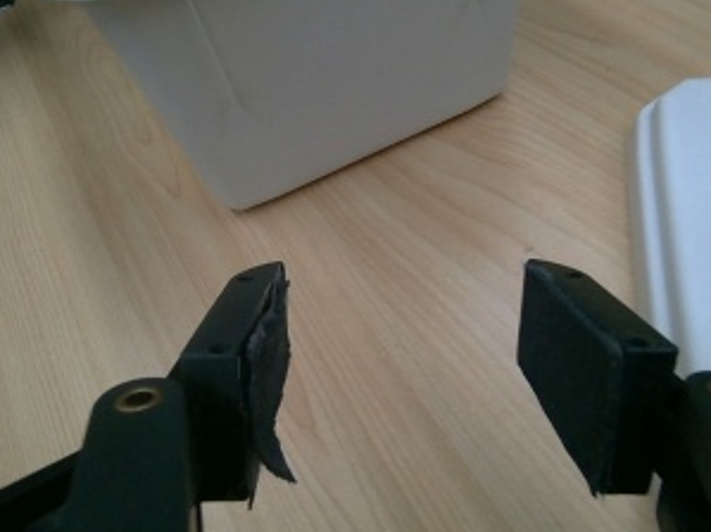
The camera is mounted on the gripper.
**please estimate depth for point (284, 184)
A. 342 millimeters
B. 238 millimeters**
B

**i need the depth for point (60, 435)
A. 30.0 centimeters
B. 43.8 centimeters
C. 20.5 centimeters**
C

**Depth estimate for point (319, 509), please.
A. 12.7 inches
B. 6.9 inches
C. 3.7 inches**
B

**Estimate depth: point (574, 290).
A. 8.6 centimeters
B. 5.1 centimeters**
A

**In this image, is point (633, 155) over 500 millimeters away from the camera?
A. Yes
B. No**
B

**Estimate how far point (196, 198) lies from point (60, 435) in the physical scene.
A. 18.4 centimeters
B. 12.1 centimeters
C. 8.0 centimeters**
B

